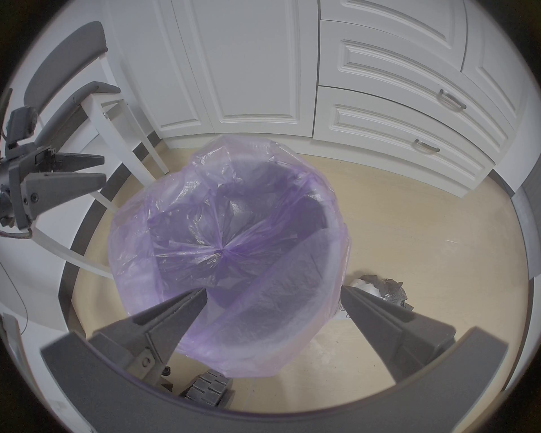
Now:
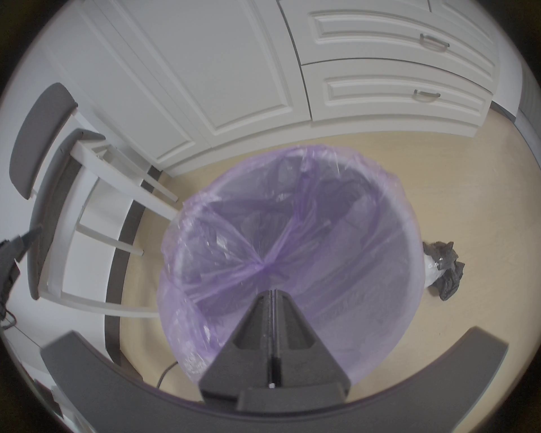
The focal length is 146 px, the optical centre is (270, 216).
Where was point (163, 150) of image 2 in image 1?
[169, 121]
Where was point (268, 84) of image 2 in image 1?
[283, 93]
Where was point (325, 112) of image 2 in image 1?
[326, 135]
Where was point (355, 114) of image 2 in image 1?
[353, 145]
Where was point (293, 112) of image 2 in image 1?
[297, 125]
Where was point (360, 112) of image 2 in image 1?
[359, 144]
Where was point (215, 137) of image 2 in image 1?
[221, 124]
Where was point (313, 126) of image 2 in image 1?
[311, 144]
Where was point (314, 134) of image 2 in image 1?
[311, 151]
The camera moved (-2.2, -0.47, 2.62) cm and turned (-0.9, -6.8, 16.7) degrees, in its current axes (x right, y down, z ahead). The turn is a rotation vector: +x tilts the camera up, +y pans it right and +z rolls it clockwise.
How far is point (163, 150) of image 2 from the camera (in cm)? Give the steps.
Same point in image 1: (169, 121)
Lens distortion: too large to triangulate
Estimated depth ≈ 54.5 cm
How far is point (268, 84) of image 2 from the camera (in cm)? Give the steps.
Same point in image 1: (283, 93)
Lens distortion: too large to triangulate
Estimated depth ≈ 32.4 cm
